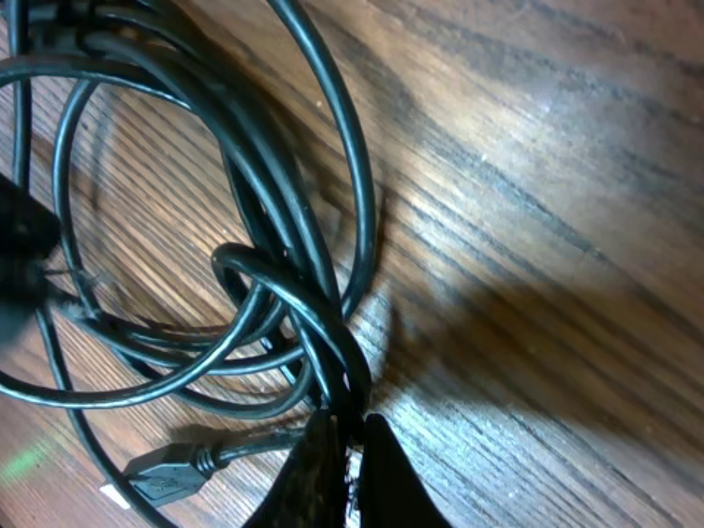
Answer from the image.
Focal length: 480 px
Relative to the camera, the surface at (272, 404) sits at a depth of 12.4 cm.
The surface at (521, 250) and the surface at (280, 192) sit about 4.7 cm from each other.
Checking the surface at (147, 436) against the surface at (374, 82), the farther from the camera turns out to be the surface at (147, 436).
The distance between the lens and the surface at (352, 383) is 9.6 cm.
